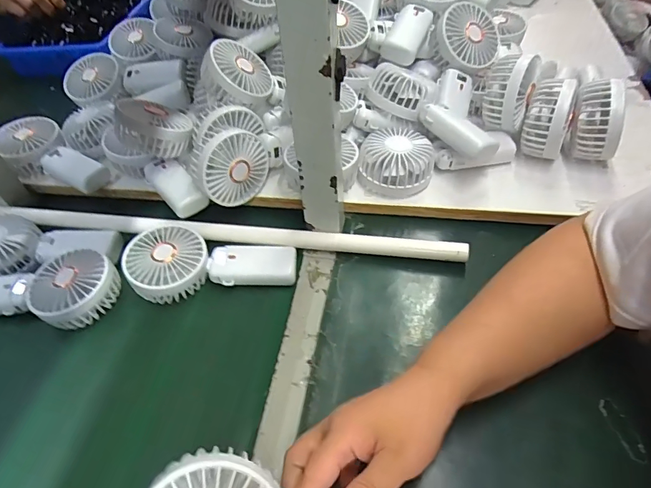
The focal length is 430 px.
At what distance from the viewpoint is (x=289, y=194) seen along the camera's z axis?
0.520 meters

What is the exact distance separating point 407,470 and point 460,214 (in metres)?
0.302

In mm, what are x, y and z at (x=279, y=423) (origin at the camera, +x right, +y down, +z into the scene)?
(-41, 155, 369)

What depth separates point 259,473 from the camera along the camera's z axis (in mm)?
246

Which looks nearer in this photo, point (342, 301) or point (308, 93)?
point (308, 93)

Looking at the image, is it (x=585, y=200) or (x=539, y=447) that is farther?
(x=585, y=200)

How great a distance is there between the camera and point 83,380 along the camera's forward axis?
47.6 cm

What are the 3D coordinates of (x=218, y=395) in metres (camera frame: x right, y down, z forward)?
(-0.132, 0.187, 0.523)

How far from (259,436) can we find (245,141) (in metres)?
0.302

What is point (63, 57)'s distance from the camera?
78.3 centimetres

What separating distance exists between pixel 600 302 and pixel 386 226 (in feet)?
0.759

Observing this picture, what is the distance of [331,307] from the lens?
0.433 meters

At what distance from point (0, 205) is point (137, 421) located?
331 mm

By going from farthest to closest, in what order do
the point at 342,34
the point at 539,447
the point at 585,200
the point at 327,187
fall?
1. the point at 342,34
2. the point at 585,200
3. the point at 327,187
4. the point at 539,447

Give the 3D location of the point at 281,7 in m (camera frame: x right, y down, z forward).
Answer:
(-0.032, -0.168, 0.303)

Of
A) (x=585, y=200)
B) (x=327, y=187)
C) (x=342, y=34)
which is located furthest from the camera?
(x=342, y=34)

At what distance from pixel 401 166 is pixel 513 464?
1.005 feet

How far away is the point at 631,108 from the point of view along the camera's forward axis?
2.002 ft

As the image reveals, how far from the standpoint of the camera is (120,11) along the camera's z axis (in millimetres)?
848

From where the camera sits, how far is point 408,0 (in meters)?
0.576

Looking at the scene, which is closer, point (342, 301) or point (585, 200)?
point (342, 301)

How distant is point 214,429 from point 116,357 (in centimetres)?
14.6

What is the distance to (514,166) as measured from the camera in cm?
53.0
